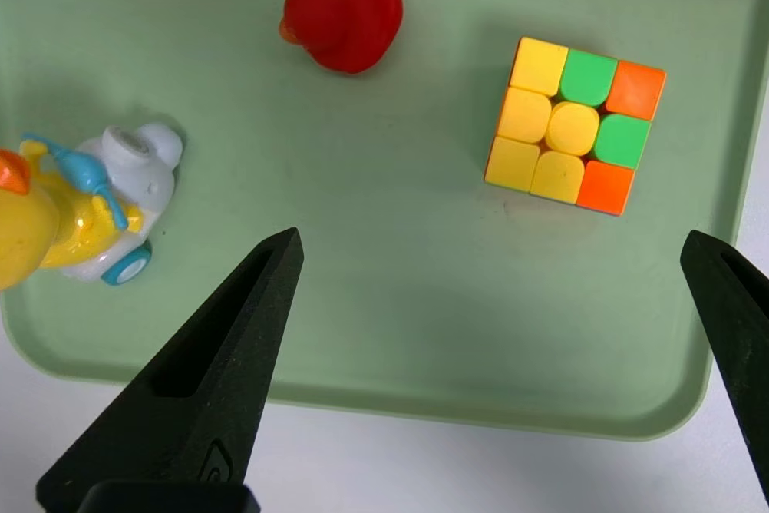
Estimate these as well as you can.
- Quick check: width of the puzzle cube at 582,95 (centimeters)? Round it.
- It measures about 5 centimeters.
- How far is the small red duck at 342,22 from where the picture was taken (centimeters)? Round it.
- Around 21 centimeters.
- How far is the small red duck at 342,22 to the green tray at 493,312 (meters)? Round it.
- ~0.15 meters
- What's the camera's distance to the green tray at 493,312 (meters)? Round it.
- Looks like 0.26 meters.
